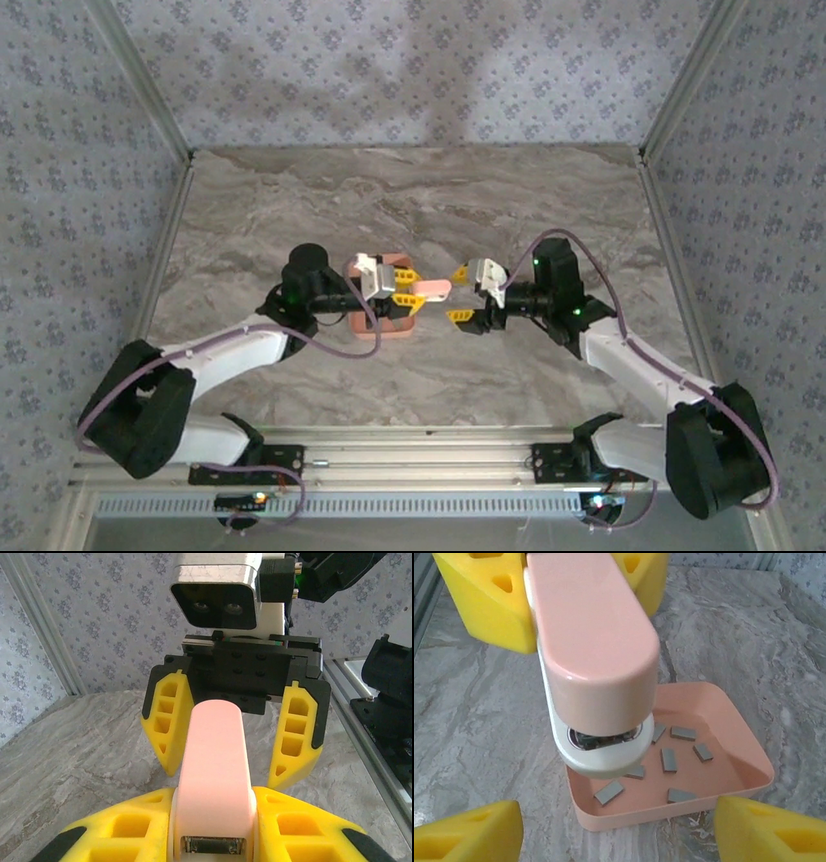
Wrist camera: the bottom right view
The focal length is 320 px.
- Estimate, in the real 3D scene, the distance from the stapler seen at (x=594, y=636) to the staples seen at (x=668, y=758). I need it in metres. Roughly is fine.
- ~0.28 metres.
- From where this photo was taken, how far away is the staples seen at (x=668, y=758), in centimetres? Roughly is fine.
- ~32 centimetres.
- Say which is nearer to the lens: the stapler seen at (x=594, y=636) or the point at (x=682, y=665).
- The stapler seen at (x=594, y=636).
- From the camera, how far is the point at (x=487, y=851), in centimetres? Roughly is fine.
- ~7 centimetres.
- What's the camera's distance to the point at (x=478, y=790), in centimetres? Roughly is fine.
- ~28 centimetres.
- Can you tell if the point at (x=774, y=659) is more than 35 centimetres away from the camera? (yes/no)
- Yes.
